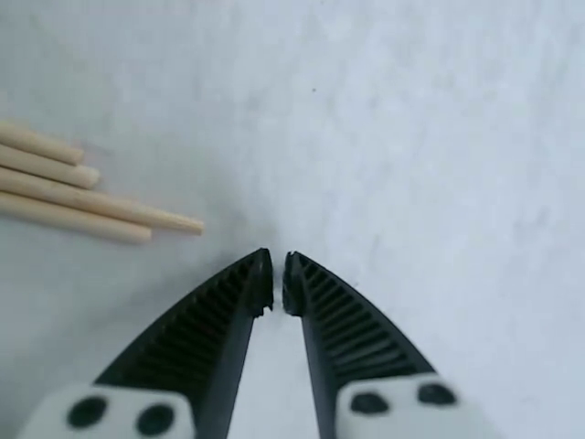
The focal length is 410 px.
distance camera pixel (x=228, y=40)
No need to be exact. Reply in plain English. 0.13m.
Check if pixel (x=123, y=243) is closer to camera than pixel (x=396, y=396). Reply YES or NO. NO.
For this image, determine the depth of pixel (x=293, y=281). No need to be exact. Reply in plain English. About 0.12m from the camera.
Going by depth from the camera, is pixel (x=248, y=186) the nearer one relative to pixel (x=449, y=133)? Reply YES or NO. YES.
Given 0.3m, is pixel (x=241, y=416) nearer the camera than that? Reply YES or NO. YES.
